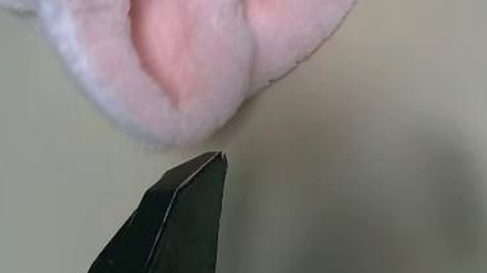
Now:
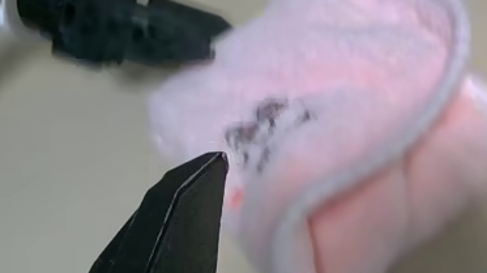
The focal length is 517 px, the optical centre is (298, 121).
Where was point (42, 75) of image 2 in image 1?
out of view
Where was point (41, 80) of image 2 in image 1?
out of view
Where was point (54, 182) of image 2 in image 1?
out of view
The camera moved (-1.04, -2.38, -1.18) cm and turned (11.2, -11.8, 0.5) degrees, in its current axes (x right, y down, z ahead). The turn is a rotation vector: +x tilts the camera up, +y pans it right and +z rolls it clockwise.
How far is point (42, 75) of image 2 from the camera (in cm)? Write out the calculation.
Same point in image 1: out of view, so can't triangulate
Depth by eye ~ 35.5 cm
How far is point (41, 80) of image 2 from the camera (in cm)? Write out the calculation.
Same point in image 1: out of view, so can't triangulate
Depth by eye ~ 35.1 cm
